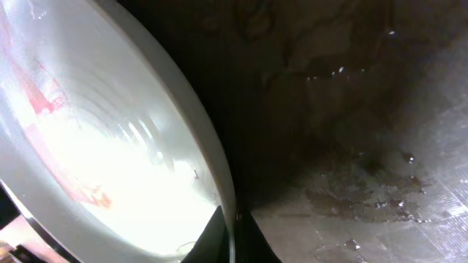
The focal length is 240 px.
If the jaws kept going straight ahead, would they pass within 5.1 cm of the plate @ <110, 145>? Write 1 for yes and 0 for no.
0
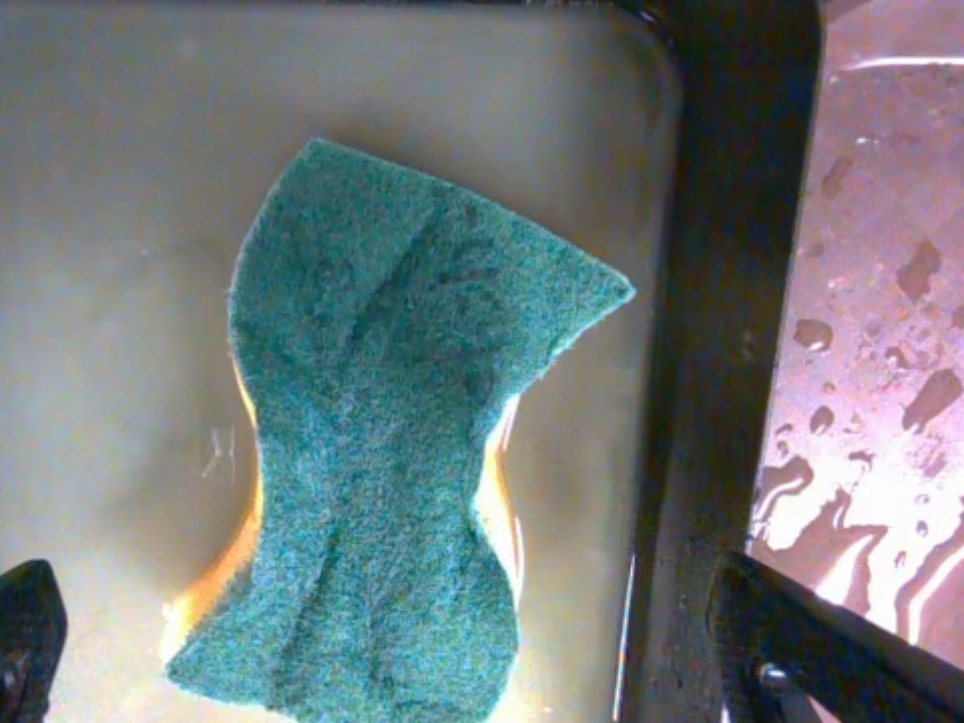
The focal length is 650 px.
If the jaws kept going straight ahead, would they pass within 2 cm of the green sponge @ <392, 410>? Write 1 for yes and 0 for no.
1
